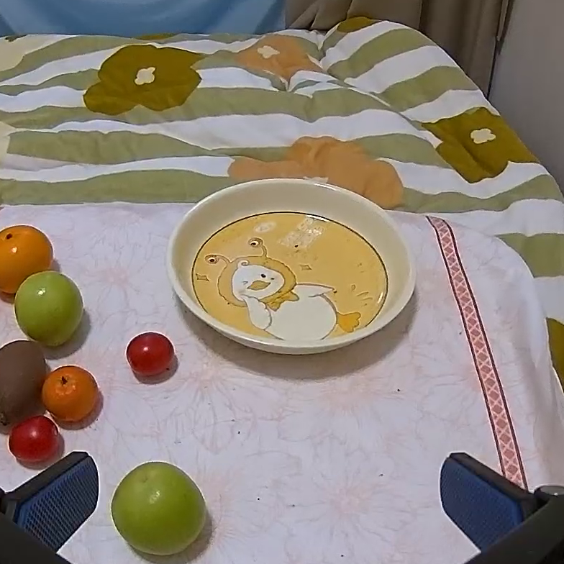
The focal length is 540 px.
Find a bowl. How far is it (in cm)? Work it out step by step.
Position in the image: (286, 265)
Edge pixels: (168, 266), (412, 266)
Apparent size = 412 − 168 = 244 px
True size ≈ 19.3 cm
Depth = focal length × true size ÷ apparent size = 540 × 19.3 ÷ 244 = 42.7 cm
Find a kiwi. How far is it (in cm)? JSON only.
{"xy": [6, 392], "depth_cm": 32.8}
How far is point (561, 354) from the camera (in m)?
0.638
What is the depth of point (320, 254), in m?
0.458
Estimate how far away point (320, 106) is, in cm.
93.4
